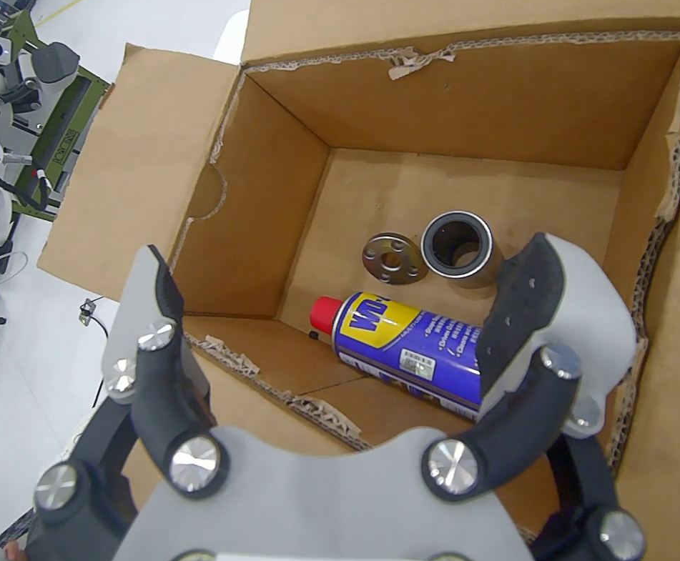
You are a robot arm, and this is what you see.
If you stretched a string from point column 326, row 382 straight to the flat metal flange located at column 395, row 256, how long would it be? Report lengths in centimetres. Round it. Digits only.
13
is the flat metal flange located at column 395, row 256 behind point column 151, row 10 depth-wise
No
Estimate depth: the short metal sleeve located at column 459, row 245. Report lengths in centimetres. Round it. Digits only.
29
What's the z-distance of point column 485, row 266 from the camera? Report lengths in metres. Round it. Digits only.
0.24
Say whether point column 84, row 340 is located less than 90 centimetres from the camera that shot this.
No
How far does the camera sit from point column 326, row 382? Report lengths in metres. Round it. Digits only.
0.25
